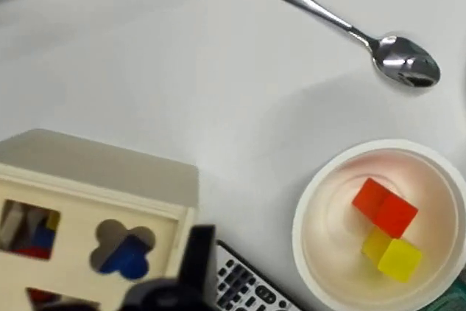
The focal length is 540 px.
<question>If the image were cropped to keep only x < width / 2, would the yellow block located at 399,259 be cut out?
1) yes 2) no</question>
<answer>1)</answer>
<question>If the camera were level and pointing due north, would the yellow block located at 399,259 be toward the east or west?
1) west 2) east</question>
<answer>2)</answer>
